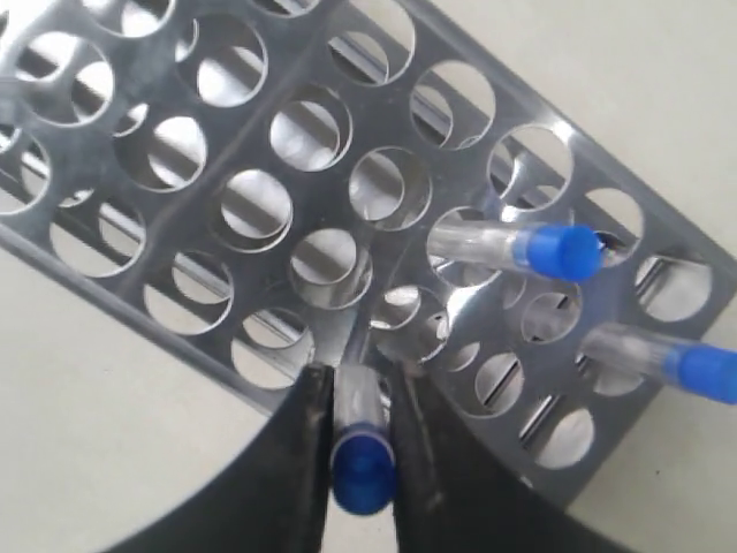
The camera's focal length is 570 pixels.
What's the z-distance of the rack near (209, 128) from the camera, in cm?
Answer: 14.6
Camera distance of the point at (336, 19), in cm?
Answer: 14.3
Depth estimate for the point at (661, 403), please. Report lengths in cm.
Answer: 25.9
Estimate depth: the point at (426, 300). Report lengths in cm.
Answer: 15.8
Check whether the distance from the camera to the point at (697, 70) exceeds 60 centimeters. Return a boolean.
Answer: False
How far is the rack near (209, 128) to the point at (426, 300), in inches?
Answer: 2.9
